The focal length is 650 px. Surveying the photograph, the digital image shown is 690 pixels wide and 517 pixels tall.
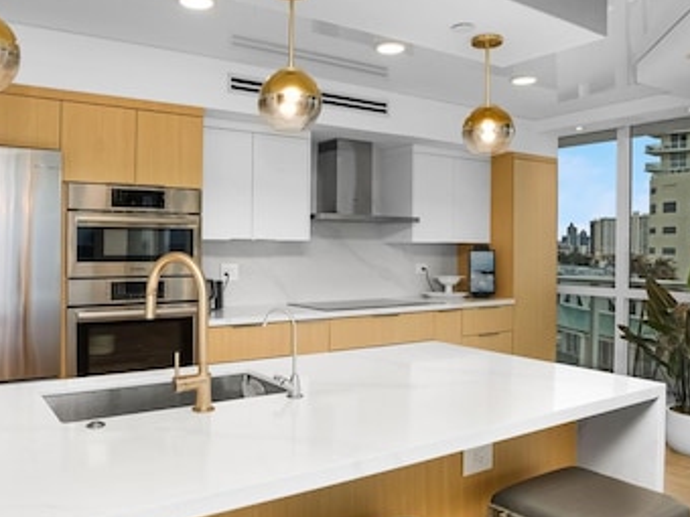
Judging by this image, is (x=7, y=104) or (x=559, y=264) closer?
(x=7, y=104)

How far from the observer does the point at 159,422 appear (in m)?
1.61

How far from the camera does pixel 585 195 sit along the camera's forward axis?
575 cm

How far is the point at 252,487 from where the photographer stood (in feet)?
4.06

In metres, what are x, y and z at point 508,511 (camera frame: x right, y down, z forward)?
(0.46, 0.73, 1.90)

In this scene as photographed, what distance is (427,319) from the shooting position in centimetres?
480

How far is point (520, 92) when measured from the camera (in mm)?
4601

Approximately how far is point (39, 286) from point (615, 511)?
8.65ft

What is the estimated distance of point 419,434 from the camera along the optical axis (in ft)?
5.14

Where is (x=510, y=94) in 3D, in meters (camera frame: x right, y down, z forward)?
(1.16, -1.16, 4.67)

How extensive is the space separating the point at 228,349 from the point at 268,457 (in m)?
2.50

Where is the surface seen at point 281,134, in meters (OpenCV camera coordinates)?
(-0.43, -0.83, 4.35)

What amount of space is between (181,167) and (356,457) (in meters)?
2.67

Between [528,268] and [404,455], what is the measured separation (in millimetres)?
4323

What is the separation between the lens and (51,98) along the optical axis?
327 centimetres

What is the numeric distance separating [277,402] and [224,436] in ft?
1.12

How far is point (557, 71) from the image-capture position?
4085 millimetres

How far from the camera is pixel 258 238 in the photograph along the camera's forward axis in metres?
4.29

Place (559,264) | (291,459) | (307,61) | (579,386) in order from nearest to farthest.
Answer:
(291,459) → (579,386) → (307,61) → (559,264)

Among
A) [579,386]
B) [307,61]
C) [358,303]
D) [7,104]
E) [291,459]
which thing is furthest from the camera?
[358,303]

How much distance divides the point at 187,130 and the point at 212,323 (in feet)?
3.67

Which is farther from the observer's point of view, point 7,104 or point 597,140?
point 597,140

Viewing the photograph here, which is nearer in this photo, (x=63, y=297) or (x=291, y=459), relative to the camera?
(x=291, y=459)
